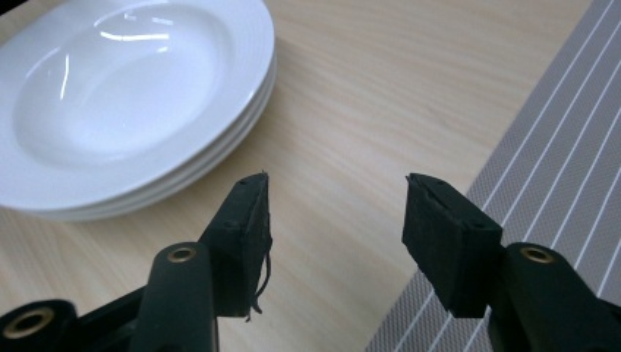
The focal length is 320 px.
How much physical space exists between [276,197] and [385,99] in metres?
0.111

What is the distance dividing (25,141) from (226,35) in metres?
0.150

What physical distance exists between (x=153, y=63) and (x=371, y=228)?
221mm

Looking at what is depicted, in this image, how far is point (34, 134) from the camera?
215mm

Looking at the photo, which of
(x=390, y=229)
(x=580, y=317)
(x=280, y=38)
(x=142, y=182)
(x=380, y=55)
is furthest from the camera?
(x=280, y=38)

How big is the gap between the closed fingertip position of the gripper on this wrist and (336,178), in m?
0.098

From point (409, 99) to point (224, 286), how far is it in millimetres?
206

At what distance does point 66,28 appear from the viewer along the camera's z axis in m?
0.252

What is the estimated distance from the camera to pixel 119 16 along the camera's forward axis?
0.260 metres

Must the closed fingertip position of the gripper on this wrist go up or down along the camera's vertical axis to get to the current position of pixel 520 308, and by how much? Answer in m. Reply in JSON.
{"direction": "down", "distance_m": 0.017}

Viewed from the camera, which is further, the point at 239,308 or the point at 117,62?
the point at 117,62

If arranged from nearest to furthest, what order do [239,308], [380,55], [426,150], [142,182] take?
[239,308] → [142,182] → [426,150] → [380,55]

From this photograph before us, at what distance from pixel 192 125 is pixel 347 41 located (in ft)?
0.514

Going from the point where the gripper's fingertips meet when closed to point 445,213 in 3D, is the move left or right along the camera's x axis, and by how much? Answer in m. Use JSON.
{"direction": "right", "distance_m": 0.024}

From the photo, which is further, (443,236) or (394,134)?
(394,134)

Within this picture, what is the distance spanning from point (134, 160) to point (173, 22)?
0.462 feet

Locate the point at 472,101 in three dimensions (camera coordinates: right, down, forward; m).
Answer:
(0.117, -0.053, 0.228)

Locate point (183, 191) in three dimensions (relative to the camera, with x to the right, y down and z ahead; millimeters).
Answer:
(-86, 11, 216)

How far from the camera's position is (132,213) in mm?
212

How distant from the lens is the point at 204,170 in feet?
0.593

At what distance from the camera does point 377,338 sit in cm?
16.1

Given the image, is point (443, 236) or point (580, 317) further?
point (443, 236)

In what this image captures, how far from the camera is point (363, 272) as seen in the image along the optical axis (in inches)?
7.01

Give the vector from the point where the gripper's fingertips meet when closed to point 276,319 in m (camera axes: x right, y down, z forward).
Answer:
(-0.027, 0.070, 0.058)

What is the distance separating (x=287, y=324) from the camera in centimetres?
16.9

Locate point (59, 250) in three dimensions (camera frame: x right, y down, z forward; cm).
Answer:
(-16.2, 4.8, 20.4)

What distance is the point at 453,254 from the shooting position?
0.073 m
